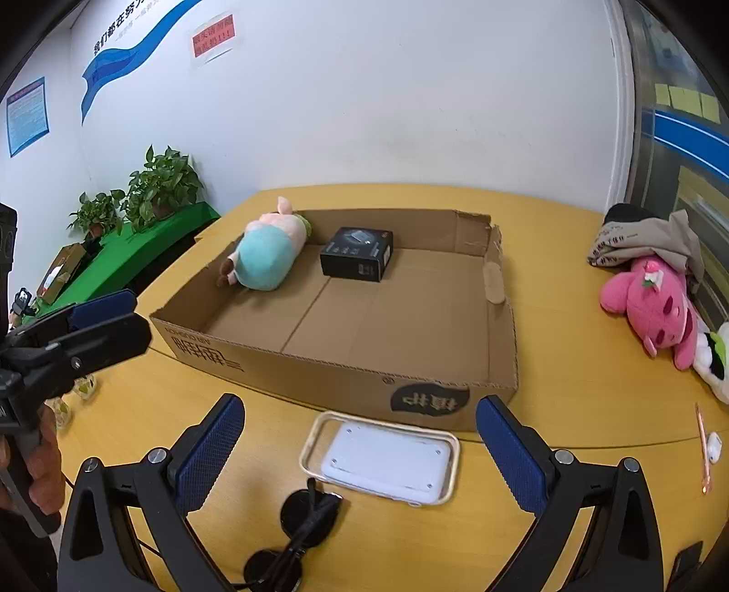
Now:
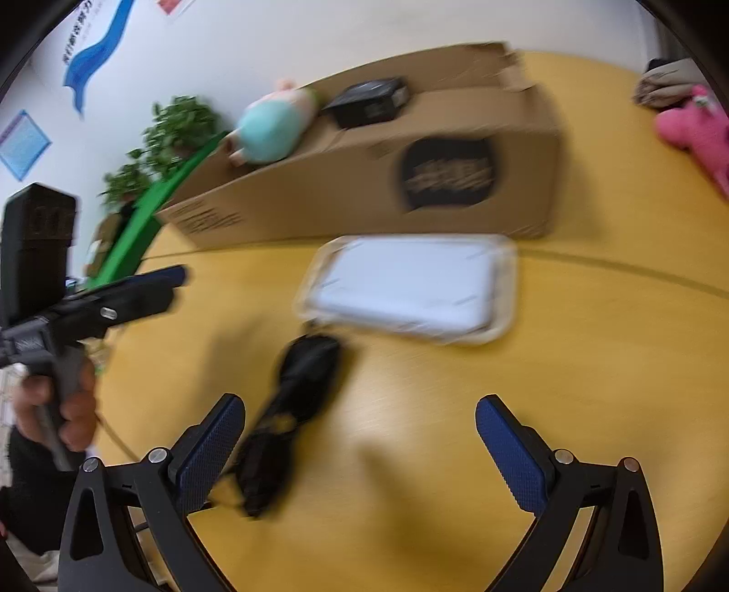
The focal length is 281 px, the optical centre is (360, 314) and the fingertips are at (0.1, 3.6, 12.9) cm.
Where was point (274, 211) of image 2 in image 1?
[280, 379]
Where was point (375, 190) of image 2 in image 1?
[373, 396]
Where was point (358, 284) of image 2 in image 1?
[354, 465]
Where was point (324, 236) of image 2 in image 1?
[316, 405]
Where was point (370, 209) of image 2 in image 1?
[364, 403]
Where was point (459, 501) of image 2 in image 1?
out of view
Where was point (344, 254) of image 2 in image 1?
[339, 436]
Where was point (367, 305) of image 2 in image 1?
[361, 482]
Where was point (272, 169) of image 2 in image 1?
[285, 356]
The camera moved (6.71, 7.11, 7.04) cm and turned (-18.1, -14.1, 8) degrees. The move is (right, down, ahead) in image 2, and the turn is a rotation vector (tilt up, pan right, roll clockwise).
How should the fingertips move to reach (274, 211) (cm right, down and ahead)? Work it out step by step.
Same point in image 1: (280, 379)
Lens distortion: small
Corrected for the turn = (280, 379) rotated by (18.1, 14.1, -8) degrees = (356, 293)
Shift in x = 356 − 274 = 82 px
Pixels from centre = 356 − 360 = -4 px
Depth = (focal length × move right − pixels from centre × move ahead) ÷ shift = (281 × 6.71 − (-4) × 7.04) ÷ 82 = (1885.51 − (-28.16)) ÷ 82 = 1913.67 ÷ 82 = 23.3 cm
Right of the camera ≈ -7.8 cm
Down from the camera ≈ -9.3 cm
From the fingertips = (right, down, depth) − fingertips = (-7.8, -9.3, 23.3) − (0.1, 3.6, 12.9) = (-7.9, -12.9, 10.4) cm
Is that point where the fingertips would close? no
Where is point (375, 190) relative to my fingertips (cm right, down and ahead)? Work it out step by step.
Same point in image 1: (373, 396)
Lens distortion: too large to triangulate
Depth ≈ 17.1 cm
Right of the camera ≈ 1.0 cm
Down from the camera ≈ -8.1 cm
From the fingertips = (right, down, depth) − fingertips = (1.0, -8.1, 17.1) − (0.1, 3.6, 12.9) = (0.9, -11.7, 4.2) cm
Is that point where the fingertips would close? no
